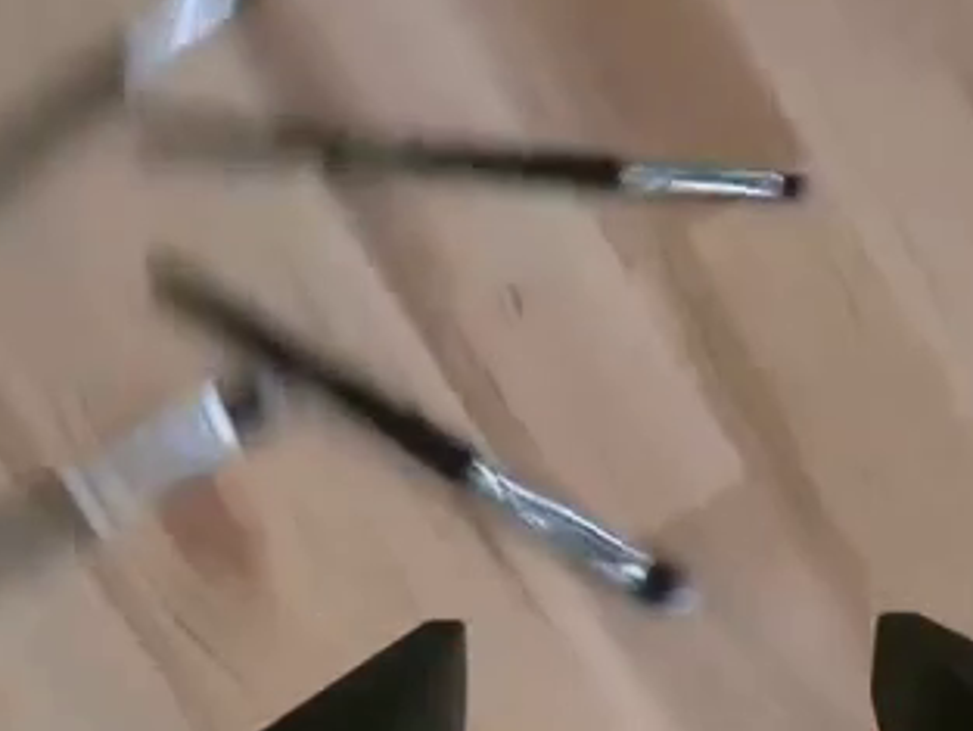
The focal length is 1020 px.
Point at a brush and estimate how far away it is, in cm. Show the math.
Pixel: (623, 567)
Edges: (150, 268), (688, 603)
Span in pixels = √((688 - 150)² + (603 - 268)²) = 634 px
Real span ≈ 13.9 cm
Depth = focal length × real span / span in pixels = 1020 × 13.9 / 634 = 22.4 cm
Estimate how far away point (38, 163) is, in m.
0.221
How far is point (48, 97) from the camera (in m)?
0.219
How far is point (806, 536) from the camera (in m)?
0.212
